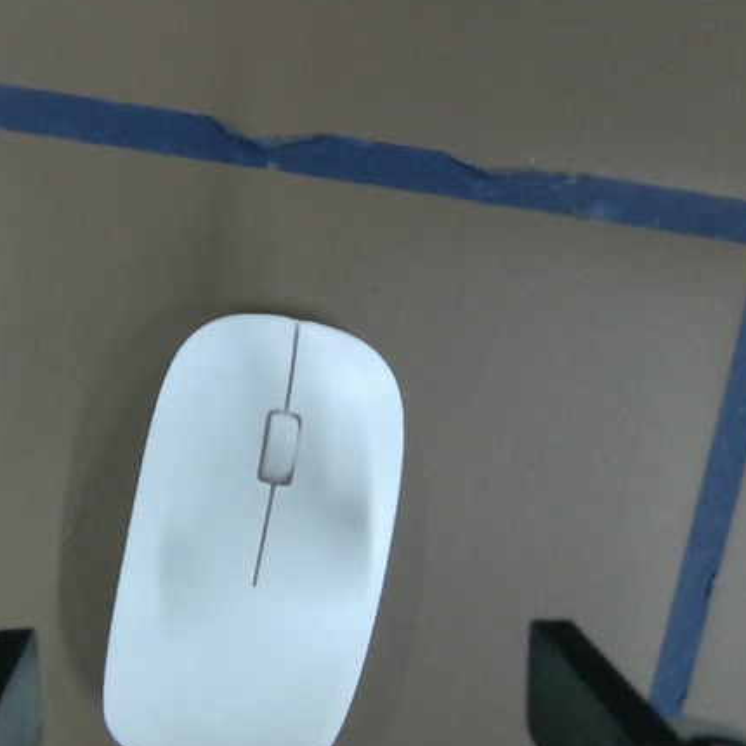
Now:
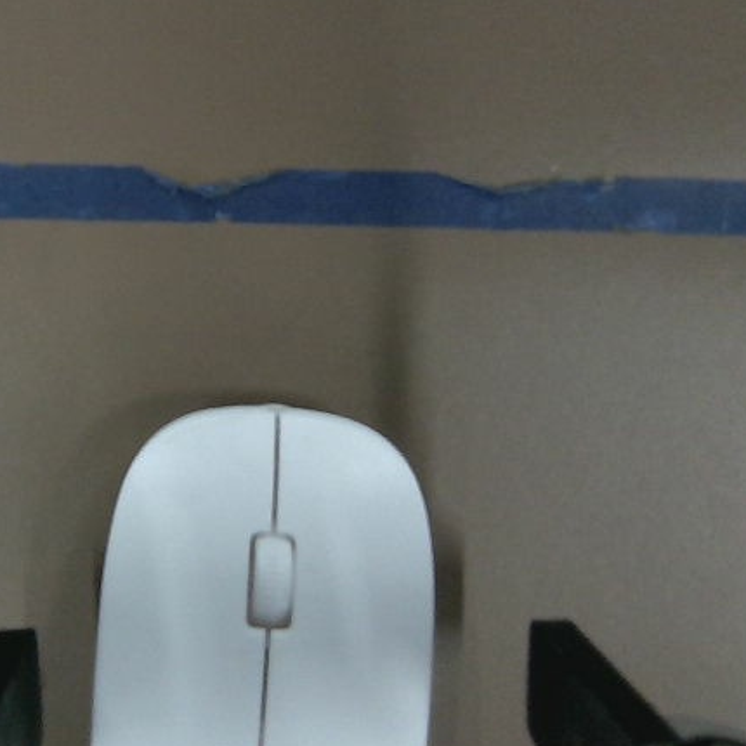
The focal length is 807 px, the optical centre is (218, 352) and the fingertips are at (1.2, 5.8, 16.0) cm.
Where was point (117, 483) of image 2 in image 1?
[164, 362]
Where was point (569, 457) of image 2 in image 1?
[516, 389]
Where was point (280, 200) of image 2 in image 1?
[318, 157]
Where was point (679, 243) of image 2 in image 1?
[620, 232]
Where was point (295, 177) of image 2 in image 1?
[332, 140]
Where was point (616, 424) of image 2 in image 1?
[555, 366]
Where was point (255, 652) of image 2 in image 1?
[261, 499]
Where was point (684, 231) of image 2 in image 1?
[625, 222]
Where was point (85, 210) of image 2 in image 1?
[164, 146]
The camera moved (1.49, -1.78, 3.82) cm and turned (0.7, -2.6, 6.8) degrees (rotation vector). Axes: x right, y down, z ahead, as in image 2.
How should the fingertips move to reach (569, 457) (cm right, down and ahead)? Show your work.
Same point in image 1: (516, 389)
Lens distortion: small
With the camera's turn undone = (516, 389) rotated by (-0.7, 2.6, -6.8) degrees = (561, 361)
Parallax in y = 361 - 457 = -96 px
Pixels from centre = 361 - 352 = 9 px
Depth = (focal length * move down - pixels from centre * move ahead) / parallax = (807 * (-1.78) - 9 * 3.82) / (-96) = (-1436.46 - 34.38) / (-96) = -1470.84 / (-96) = 15.3 cm
Right of the camera = (x - centre x) * depth / focal length = (569 - 218) * 15.3 / 807 = 6.7 cm
Down from the camera = (y - centre y) * depth / focal length = (457 - 352) * 15.3 / 807 = 2.0 cm
Offset = (right, down, depth) - fingertips = (6.7, 2.0, 15.3) - (1.2, 5.8, 16.0) = (5.5, -3.8, -0.7) cm
Is that point where the fingertips would close? no
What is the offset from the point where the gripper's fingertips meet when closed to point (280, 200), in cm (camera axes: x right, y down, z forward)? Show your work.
Same point in image 1: (318, 157)
Lens distortion: small
With the camera's turn undone = (318, 157) rotated by (-0.7, 2.6, -6.8) degrees = (332, 154)
Parallax in x = 332 - 280 = 52 px
Pixels from centre = 332 - 218 = 114 px
Depth = (focal length * move right - pixels from centre * move ahead) / parallax = (807 * 1.49 - 114 * 3.82) / 52 = (1202.43 - 435.48) / 52 = 766.95 / 52 = 14.7 cm
Right of the camera = (x - centre x) * depth / focal length = (280 - 218) * 14.7 / 807 = 1.1 cm
Down from the camera = (y - centre y) * depth / focal length = (200 - 352) * 14.7 / 807 = -2.8 cm
Offset = (right, down, depth) - fingertips = (1.1, -2.8, 14.7) - (1.2, 5.8, 16.0) = (-0.1, -8.6, -1.3) cm
Is that point where the fingertips would close? no
